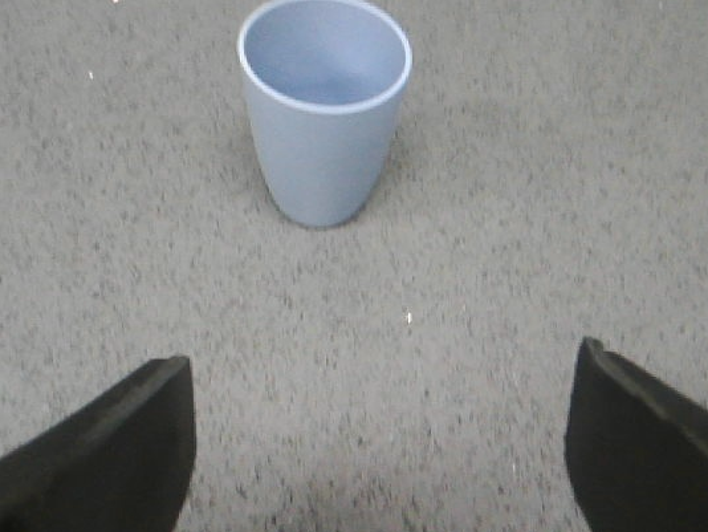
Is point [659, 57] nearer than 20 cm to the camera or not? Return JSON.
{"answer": false}
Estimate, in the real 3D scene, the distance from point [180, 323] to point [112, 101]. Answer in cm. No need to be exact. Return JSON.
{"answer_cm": 16}
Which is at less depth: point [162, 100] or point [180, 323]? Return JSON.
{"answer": "point [180, 323]"}
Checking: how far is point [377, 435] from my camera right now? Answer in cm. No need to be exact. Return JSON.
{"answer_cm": 31}
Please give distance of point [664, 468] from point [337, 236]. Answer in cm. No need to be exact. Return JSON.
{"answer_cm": 29}
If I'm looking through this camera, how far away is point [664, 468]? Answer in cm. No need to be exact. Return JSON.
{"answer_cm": 8}
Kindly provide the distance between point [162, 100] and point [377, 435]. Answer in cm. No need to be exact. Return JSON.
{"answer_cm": 25}
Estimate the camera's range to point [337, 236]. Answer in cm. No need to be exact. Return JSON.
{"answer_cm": 37}
